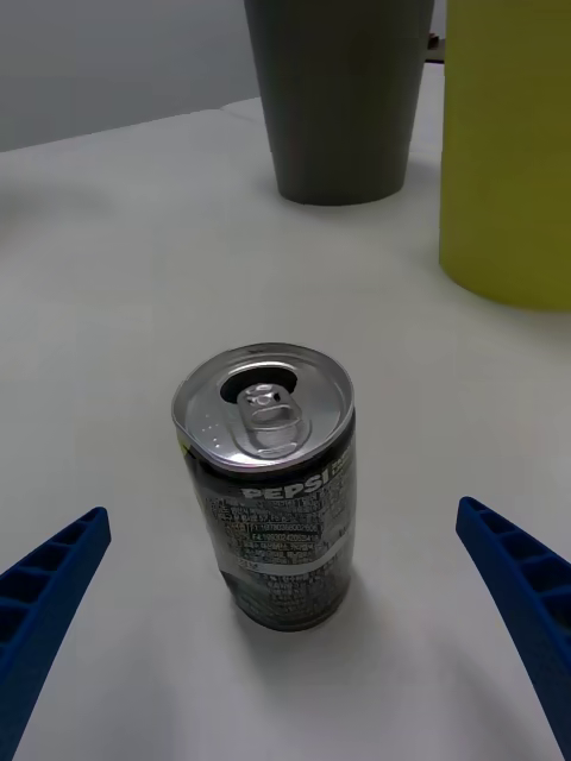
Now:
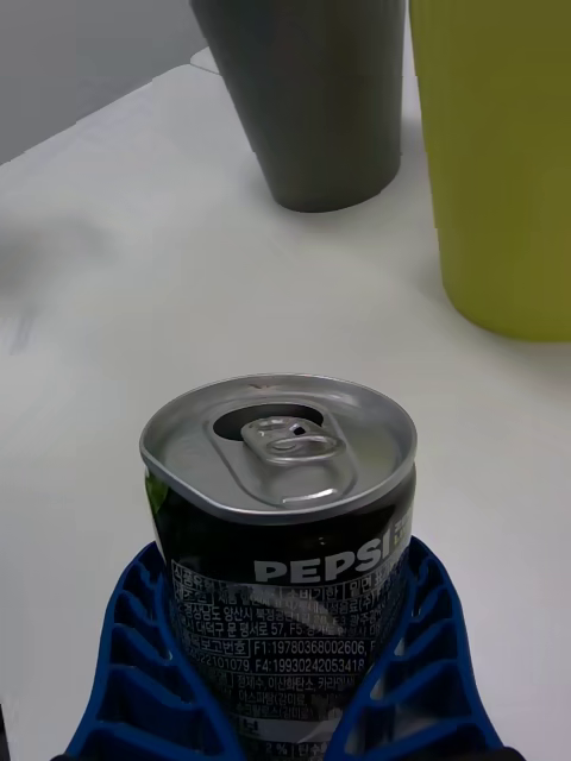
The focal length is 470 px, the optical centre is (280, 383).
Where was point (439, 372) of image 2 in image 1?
[433, 324]
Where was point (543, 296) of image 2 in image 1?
[547, 247]
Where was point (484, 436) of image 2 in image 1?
[479, 376]
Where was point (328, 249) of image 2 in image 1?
[331, 231]
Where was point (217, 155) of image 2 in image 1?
[234, 164]
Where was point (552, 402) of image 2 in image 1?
[550, 355]
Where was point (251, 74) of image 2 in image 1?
[288, 52]
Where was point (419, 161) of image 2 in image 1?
[425, 185]
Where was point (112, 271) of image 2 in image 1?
[109, 227]
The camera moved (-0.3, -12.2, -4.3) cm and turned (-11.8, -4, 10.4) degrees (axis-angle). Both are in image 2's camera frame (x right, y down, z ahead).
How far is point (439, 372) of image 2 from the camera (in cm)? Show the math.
Match in image 1: (433, 324)
Lens distortion: small
Without the rotation = (433, 324) rotated by (11.8, 4, -10.4) degrees = (456, 186)
Disparity in y = 186 - 372 = -186 px
Pixels from centre = 186 - 383 = -197 px
Depth = (focal length * move down - pixels from centre * move ahead) / disparity = (470 * (-12.2) - (-197) * (-4.3)) / (-186) = (-5734 - 847.1) / (-186) = -6581.1 / (-186) = 35.4 cm
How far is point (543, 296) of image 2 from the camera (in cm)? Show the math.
Match in image 1: (547, 247)
Lens distortion: small
Without the rotation = (547, 247) rotated by (11.8, 4, -10.4) degrees = (579, 67)
Disparity in y = 67 - 296 = -229 px
Pixels from centre = 67 - 383 = -316 px
Depth = (focal length * move down - pixels from centre * move ahead) / disparity = (470 * (-12.2) - (-316) * (-4.3)) / (-229) = (-5734 - 1358.8) / (-229) = -7092.8 / (-229) = 31.0 cm
